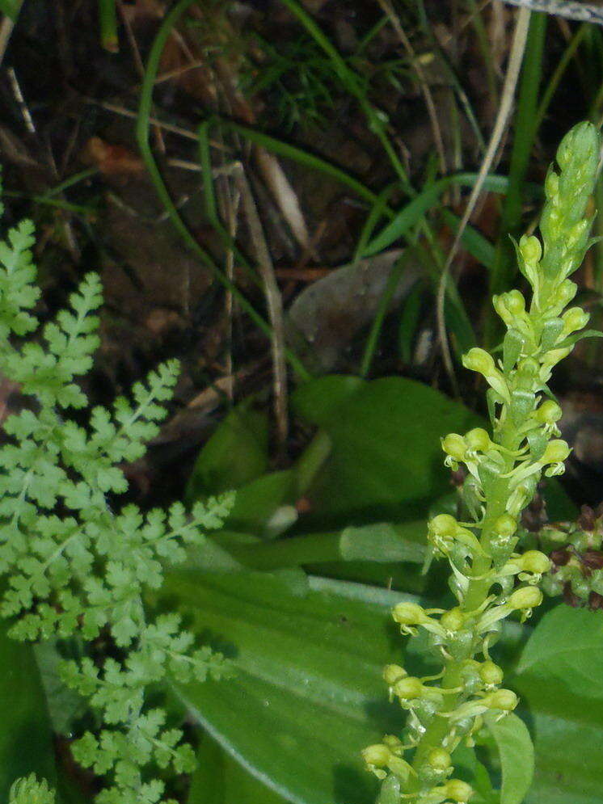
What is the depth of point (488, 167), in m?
0.670
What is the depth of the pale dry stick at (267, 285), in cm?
72.1
